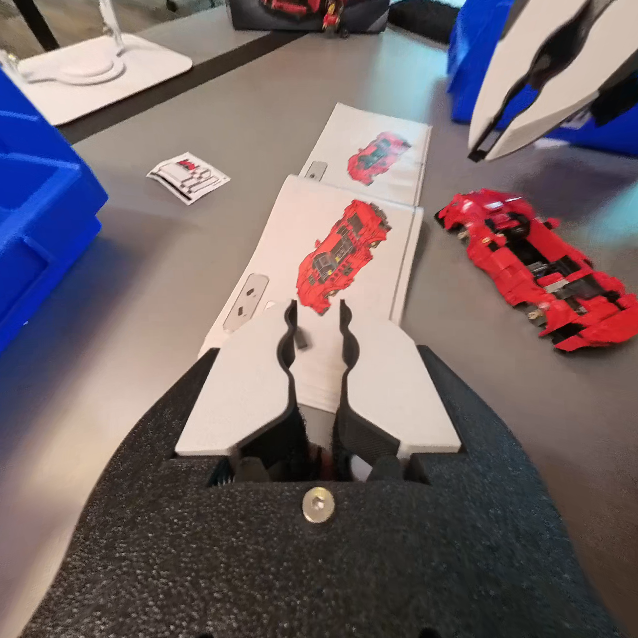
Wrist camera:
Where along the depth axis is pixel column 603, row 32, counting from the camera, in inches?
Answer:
6 inches or so.
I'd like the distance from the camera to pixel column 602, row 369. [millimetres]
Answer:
Maybe 198 millimetres.
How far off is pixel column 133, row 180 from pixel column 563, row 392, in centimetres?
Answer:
Estimated: 41 centimetres.
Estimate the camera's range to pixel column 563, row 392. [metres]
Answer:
The camera is 0.19 metres from pixel column 563, row 392.
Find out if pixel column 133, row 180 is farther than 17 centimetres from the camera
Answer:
yes
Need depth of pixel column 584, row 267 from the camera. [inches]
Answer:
It's roughly 8 inches from the lens.
